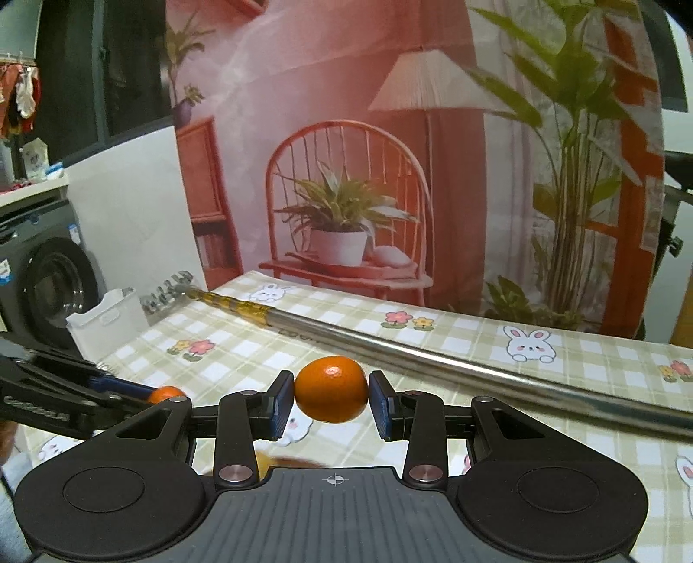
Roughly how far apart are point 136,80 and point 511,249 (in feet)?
6.150

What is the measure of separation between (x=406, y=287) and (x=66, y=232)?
153.0cm

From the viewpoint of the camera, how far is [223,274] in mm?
985

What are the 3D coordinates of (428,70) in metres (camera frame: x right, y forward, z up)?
(0.180, 0.475, 0.438)

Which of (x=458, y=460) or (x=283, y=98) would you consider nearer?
(x=458, y=460)

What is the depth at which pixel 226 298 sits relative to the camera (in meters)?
0.568

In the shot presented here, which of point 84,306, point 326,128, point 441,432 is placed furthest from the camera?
point 84,306

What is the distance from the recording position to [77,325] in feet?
3.132

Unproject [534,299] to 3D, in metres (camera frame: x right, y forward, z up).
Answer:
(0.420, 0.583, 0.010)

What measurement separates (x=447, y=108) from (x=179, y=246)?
50.13 inches

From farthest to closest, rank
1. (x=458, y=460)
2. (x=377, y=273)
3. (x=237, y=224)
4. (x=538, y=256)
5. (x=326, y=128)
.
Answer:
1. (x=237, y=224)
2. (x=377, y=273)
3. (x=326, y=128)
4. (x=538, y=256)
5. (x=458, y=460)

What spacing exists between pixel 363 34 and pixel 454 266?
53.0 centimetres

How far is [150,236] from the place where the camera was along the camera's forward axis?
4.383 feet

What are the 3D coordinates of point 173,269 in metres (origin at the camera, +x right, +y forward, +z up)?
(-0.755, 1.408, 0.162)

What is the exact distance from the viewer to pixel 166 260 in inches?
54.56

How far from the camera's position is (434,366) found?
0.346m

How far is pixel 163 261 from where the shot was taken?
1386 mm

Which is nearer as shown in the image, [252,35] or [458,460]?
[458,460]

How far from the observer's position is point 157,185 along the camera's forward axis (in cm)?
124.7

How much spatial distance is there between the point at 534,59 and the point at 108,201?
1662 millimetres

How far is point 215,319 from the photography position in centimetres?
54.2

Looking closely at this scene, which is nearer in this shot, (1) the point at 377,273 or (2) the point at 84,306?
(1) the point at 377,273
